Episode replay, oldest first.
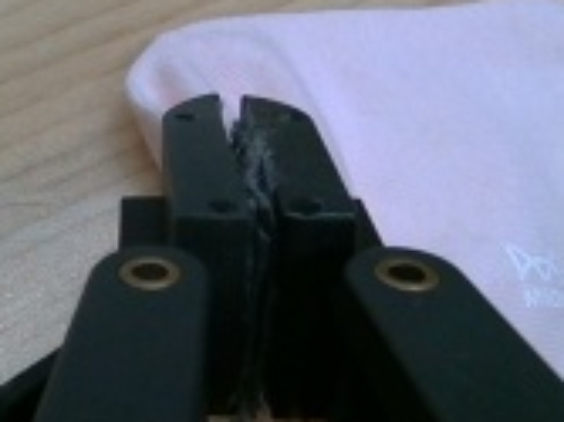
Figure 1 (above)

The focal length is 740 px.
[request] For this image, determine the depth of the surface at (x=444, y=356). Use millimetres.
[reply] around 65 mm
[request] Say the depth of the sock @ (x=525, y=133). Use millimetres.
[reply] around 136 mm
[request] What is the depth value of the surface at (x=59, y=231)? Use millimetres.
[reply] around 110 mm
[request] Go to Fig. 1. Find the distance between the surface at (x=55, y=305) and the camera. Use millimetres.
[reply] around 104 mm
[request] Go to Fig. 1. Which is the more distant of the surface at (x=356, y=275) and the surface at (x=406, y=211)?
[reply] the surface at (x=406, y=211)
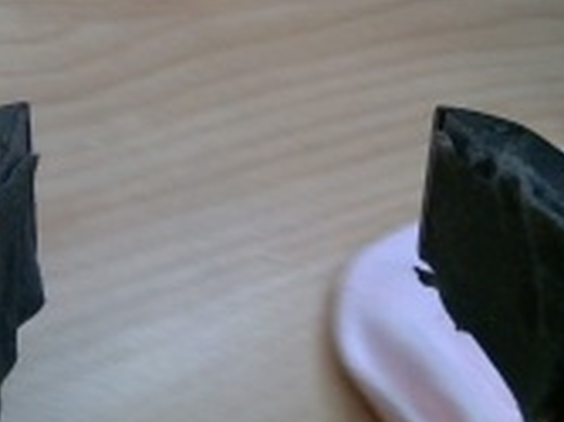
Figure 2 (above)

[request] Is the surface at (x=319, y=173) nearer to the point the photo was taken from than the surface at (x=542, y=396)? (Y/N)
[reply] N
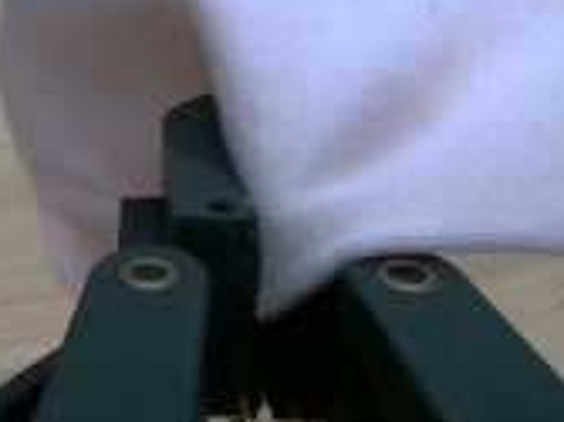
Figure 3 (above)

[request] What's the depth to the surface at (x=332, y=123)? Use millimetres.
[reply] around 90 mm
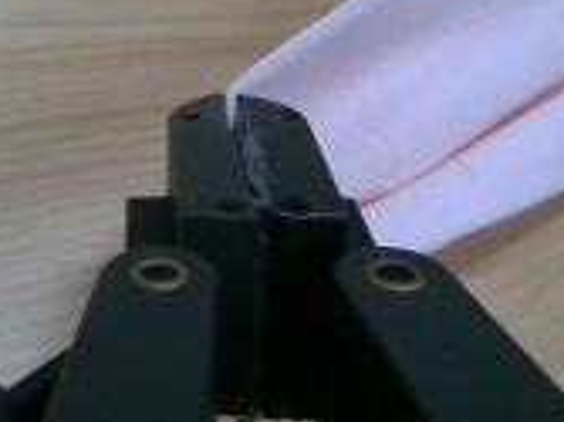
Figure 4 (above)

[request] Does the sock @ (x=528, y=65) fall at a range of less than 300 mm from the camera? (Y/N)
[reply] Y
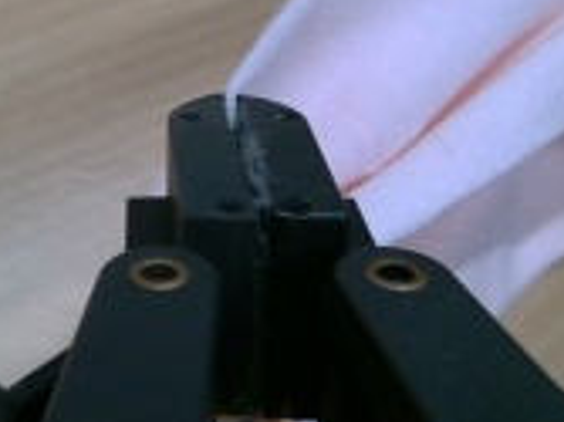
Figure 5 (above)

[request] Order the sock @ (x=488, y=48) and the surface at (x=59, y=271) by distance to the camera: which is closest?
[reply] the surface at (x=59, y=271)
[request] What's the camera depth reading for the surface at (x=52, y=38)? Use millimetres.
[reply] around 171 mm
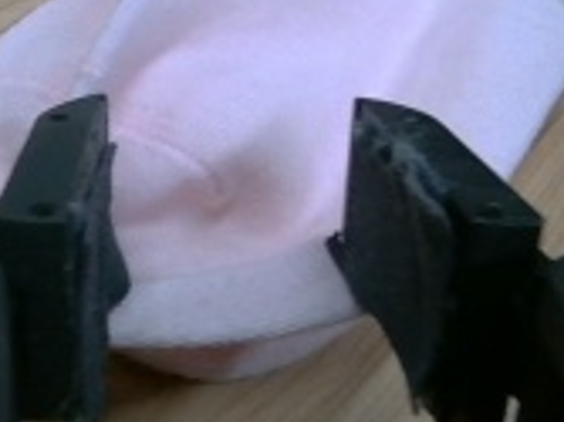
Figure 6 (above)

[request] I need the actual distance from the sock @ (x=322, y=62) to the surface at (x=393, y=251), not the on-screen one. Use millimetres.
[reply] around 60 mm
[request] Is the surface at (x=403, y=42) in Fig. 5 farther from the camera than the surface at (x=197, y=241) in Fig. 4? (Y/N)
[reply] Y
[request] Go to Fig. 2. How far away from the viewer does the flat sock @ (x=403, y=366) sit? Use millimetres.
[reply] around 154 mm
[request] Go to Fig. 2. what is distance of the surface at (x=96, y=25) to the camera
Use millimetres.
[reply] around 176 mm
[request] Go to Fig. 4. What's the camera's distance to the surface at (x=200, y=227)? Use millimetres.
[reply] around 80 mm
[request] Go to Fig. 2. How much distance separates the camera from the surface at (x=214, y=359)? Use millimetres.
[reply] around 140 mm
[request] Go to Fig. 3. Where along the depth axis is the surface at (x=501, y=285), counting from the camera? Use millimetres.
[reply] around 218 mm
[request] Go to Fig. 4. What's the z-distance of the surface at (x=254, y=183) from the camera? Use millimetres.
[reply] around 88 mm
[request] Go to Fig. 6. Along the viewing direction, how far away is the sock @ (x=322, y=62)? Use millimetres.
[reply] around 138 mm
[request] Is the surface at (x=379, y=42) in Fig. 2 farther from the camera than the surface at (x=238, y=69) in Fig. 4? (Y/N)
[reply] Y
